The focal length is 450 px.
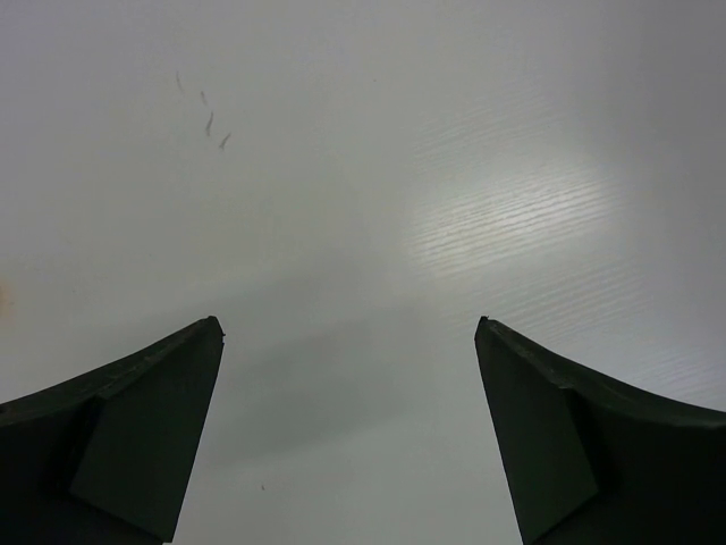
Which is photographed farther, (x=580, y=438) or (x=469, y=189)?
(x=469, y=189)

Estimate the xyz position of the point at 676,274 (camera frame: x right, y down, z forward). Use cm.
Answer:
(22.2, 0.1, 31.6)

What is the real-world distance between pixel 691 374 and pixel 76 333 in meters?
0.46

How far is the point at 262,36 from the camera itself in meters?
0.33

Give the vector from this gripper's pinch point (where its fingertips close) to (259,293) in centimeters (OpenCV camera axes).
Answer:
(-7.3, -0.3, 18.0)

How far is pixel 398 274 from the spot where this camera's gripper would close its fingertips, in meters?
0.18

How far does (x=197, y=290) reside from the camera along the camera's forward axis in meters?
0.33

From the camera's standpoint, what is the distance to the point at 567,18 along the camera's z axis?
317 millimetres

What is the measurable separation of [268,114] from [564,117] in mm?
216

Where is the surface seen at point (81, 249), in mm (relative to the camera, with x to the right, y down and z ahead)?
(-218, -18, 335)

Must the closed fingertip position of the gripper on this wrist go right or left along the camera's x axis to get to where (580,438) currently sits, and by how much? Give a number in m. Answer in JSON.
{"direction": "right", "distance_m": 0.045}

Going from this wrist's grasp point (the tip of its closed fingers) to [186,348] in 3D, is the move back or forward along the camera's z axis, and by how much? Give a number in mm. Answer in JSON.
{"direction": "back", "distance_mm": 28}

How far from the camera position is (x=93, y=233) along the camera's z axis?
1.097 ft

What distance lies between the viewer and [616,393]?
0.271 feet

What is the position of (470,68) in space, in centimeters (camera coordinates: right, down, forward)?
(7.5, -14.8, 32.1)

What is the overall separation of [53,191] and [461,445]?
36.1 cm

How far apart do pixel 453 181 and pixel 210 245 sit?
0.608ft

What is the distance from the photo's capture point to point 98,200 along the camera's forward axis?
1.095 feet

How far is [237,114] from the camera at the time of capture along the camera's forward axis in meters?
0.33

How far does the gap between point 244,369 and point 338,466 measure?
0.10 meters

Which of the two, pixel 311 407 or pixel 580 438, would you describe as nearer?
pixel 580 438

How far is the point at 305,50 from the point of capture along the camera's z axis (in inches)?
12.82

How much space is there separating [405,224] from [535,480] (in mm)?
239

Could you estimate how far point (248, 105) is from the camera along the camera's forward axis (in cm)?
32.8

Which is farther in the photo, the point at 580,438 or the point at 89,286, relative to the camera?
the point at 89,286
